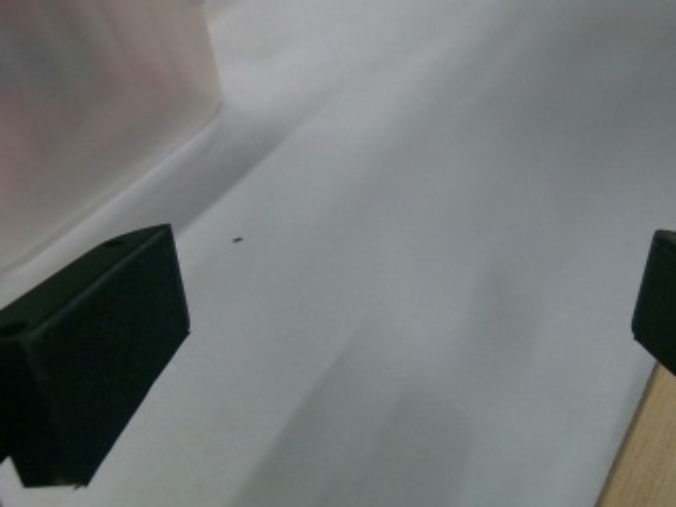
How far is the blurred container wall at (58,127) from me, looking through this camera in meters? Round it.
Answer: 0.16
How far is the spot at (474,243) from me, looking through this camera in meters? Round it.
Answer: 0.16
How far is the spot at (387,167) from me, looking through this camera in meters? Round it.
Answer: 0.19
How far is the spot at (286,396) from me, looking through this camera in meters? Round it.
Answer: 0.14
